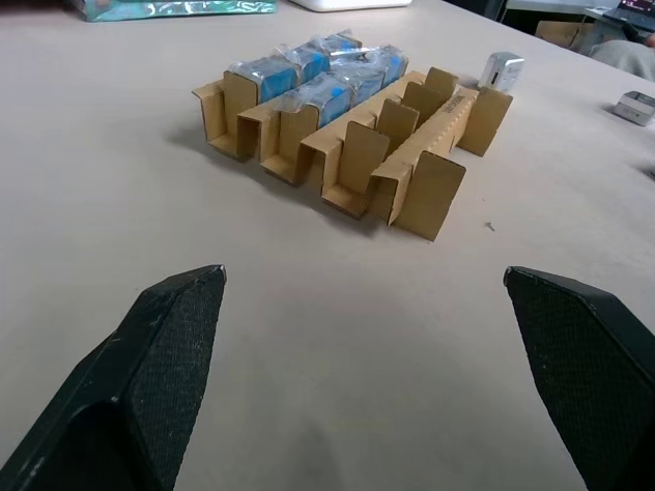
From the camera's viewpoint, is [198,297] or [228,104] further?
[228,104]

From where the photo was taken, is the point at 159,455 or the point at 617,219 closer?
the point at 159,455

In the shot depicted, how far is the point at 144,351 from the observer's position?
6.3 centimetres

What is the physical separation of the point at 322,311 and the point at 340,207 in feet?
0.243

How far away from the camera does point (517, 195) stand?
0.282m

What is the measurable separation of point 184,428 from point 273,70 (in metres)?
0.229

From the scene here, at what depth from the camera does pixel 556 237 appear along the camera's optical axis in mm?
247

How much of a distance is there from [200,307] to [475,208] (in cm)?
21.1

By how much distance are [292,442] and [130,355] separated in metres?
0.082

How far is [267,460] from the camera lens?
0.122 meters

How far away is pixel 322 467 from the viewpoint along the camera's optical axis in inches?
4.86

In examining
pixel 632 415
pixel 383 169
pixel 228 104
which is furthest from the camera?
pixel 228 104

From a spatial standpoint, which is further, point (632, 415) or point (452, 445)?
point (452, 445)

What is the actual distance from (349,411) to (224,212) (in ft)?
0.388

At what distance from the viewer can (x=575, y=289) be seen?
77 millimetres

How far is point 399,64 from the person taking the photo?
325mm

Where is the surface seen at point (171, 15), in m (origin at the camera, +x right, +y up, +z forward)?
(-0.177, 0.262, 0.462)

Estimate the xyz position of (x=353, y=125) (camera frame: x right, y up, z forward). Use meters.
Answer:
(0.014, 0.064, 0.220)

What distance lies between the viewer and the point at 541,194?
0.289 m

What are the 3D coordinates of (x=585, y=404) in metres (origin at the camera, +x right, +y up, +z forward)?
(0.045, -0.028, 0.071)

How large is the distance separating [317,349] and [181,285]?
0.278ft

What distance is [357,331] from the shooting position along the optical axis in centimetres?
16.5

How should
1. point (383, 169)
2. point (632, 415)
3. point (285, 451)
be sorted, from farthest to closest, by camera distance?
point (383, 169)
point (285, 451)
point (632, 415)
